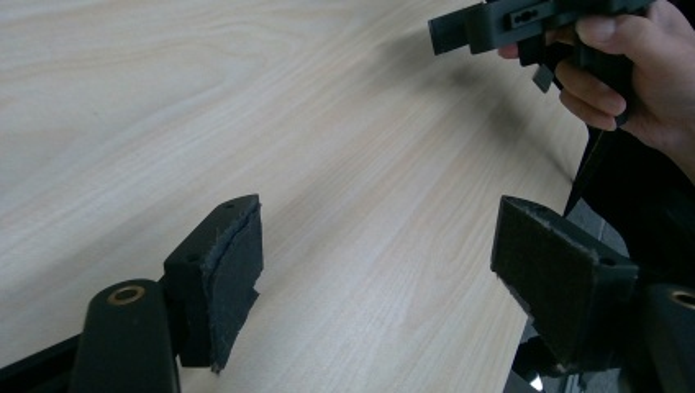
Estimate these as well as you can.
how far away is the surface at (220, 48) from the camera in this shot
Report lengths in centimetres. Round it. Number only.
Answer:
19
From this vantage point, how far off is the surface at (420, 18)? Report lengths in centimetres. Round it. Number only.
Answer:
31
How far would I have to move to get from the surface at (354, 76) to the surface at (420, 18) in a straight line? Report lengths in centimetres. Round it. Number only.
Answer:
12
Depth to the surface at (523, 182), please. Report lengths in centimetres. Round it. Number only.
Answer:
29
Find how much deeper the surface at (354, 76) is than the surface at (392, 352) in this image. Report lengths in centimetres. Round it. Number only.
Answer:
6
Where along the depth axis is the surface at (58, 377), counting from the camera? Report lengths in centimetres. Round it. Number only.
Answer:
6
Not the pixel distance, the real one: how far is the surface at (523, 182) from the surface at (307, 71)? Report lengths in centimetres. Round it. Number only.
Answer:
19
